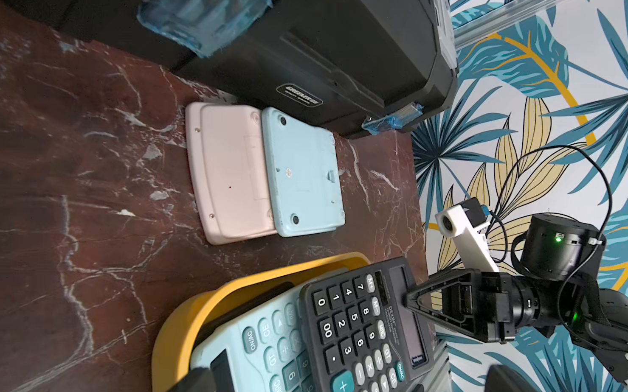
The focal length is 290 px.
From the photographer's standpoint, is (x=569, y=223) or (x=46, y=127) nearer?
(x=46, y=127)

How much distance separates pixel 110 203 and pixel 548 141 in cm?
78.4

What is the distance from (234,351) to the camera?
0.197 metres

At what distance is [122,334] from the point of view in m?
0.204

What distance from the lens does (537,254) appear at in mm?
293

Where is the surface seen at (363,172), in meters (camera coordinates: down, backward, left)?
(-0.038, -0.506, -0.090)

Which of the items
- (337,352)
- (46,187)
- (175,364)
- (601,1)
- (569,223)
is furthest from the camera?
(601,1)

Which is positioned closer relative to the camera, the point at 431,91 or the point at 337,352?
the point at 337,352

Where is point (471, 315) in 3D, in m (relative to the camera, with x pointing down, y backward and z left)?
(0.120, -0.280, -0.170)

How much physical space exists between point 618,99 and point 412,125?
513 mm

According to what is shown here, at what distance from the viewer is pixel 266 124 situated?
28.3cm

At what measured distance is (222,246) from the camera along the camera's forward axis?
0.273m

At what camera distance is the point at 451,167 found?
2.408ft

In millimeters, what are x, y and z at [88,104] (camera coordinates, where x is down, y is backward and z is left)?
(-57, -219, 151)

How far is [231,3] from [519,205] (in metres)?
0.705

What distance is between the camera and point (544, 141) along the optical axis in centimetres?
60.2

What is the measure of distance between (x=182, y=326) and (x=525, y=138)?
0.759 metres

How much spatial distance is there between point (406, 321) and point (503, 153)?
1.856ft

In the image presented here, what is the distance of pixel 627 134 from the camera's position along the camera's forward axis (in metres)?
0.510

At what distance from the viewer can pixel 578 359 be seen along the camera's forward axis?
0.524 m

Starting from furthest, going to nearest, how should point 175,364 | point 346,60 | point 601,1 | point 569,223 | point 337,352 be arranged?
point 601,1
point 569,223
point 346,60
point 337,352
point 175,364

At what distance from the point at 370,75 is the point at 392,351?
0.828ft

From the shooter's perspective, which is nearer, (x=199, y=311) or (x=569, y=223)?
(x=199, y=311)
